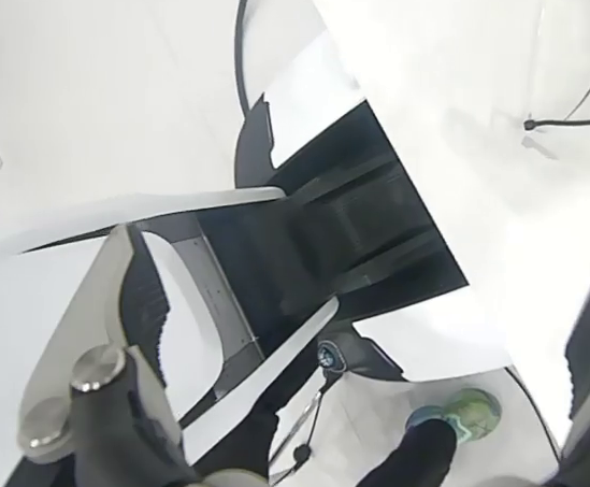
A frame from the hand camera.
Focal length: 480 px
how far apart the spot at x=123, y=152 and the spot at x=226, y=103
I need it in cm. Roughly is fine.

The Euclidean distance from the spot at x=123, y=152 to the spot at x=226, y=103 measures 76 cm.

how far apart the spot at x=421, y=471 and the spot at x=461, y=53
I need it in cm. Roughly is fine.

The Euclidean distance from the spot at x=421, y=471 to the spot at x=461, y=53 measures 94 cm.

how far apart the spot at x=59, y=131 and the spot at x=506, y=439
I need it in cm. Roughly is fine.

The Euclidean distance from the spot at x=59, y=131 to the spot at x=506, y=439 measures 230 cm.

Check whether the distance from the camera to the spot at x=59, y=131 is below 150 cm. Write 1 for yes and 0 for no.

0

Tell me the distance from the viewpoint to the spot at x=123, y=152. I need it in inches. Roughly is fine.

In camera coordinates, the spot at x=123, y=152 has a depth of 81 in.

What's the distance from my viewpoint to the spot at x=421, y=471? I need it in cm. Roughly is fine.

The spot at x=421, y=471 appears at a camera distance of 98 cm.

